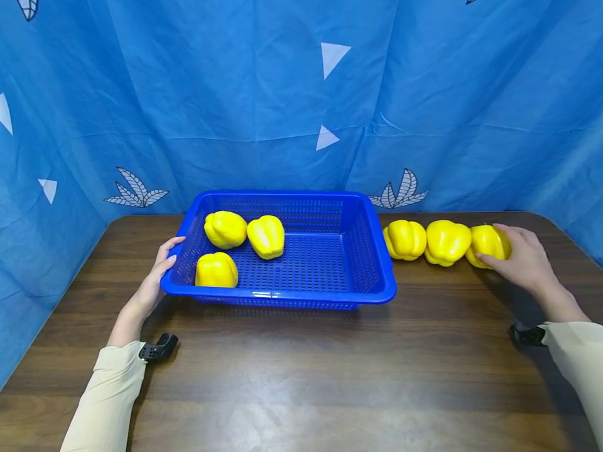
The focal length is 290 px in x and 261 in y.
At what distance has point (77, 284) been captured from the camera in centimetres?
51.3

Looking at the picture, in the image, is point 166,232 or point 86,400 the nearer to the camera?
point 86,400

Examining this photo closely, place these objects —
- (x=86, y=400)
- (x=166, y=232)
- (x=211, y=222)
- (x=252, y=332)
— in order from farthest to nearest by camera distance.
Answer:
1. (x=166, y=232)
2. (x=211, y=222)
3. (x=252, y=332)
4. (x=86, y=400)

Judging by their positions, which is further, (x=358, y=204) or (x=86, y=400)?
(x=358, y=204)

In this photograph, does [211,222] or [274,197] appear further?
[274,197]

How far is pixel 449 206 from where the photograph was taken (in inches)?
27.97

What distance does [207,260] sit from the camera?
47.1 cm

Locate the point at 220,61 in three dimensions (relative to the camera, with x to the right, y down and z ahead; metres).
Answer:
(-0.119, -0.268, 0.412)

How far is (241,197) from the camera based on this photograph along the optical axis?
2.004 feet

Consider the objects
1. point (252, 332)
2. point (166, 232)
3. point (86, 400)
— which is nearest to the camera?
point (86, 400)

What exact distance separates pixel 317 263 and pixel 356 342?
17.1 centimetres

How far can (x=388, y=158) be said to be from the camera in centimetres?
58.0

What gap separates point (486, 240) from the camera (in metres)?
0.567

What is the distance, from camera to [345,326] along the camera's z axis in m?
0.489

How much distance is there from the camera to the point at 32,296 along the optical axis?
42.0 centimetres

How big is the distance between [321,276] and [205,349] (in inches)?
9.67

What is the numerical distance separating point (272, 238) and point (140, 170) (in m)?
0.331

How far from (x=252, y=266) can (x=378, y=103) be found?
398 millimetres

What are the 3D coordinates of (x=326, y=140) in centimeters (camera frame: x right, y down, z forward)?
(4.5, -18.1, 55.9)

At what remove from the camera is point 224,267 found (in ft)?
1.538

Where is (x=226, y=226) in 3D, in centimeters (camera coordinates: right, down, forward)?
(-14.1, 0.1, 53.1)

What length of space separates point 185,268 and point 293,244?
0.229 metres

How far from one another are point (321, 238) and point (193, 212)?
271 millimetres
